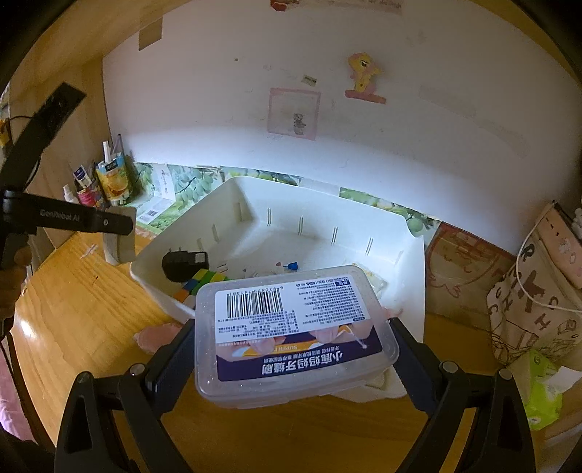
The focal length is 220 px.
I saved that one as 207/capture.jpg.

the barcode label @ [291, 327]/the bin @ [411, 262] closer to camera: the barcode label
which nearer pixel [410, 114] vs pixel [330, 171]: pixel [410, 114]
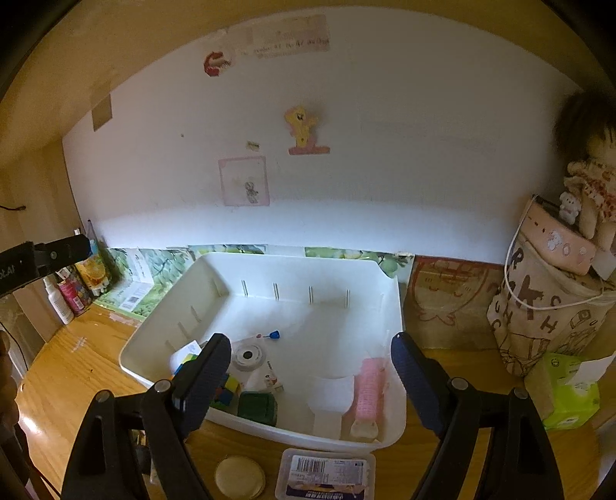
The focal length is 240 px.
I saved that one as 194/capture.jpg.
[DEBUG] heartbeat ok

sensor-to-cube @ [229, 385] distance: 246 mm
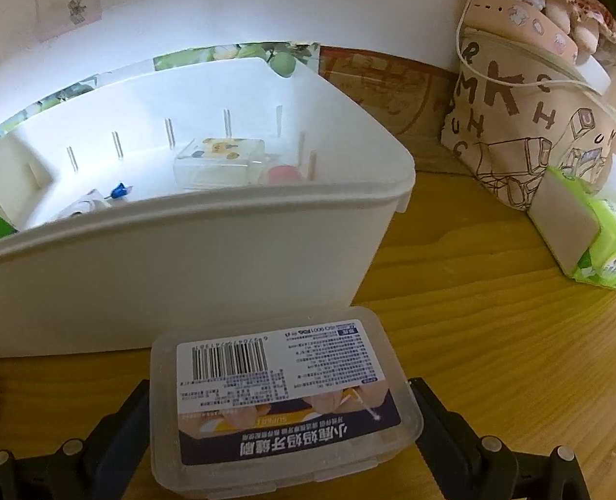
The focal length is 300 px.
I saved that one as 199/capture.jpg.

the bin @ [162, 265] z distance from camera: 85 mm
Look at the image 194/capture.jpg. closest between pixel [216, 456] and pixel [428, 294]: pixel [216, 456]
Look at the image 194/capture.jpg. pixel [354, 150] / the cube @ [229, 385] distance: 314 mm
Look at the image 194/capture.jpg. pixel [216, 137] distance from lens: 266 mm
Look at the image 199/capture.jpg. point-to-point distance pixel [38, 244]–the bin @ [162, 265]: 42 mm
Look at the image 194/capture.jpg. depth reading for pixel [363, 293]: 359 mm
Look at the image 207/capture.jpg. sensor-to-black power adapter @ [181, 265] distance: 246 mm
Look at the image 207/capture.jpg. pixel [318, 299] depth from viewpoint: 104 mm
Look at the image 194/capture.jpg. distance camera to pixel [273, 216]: 323 mm
